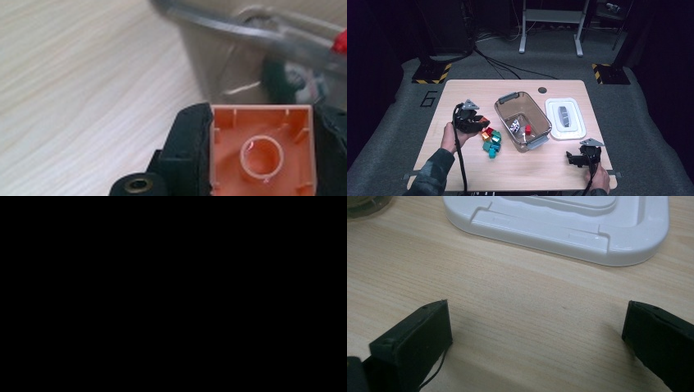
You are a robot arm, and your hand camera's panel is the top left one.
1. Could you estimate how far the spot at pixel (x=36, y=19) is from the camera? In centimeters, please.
around 37.0 cm
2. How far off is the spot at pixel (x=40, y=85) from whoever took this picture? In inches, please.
around 12.9 in
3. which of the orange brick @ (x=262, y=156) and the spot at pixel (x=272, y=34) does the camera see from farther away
the spot at pixel (x=272, y=34)
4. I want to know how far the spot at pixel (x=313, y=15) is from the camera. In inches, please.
around 12.9 in
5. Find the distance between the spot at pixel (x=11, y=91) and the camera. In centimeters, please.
around 32.9 cm
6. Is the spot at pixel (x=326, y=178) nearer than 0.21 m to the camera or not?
yes
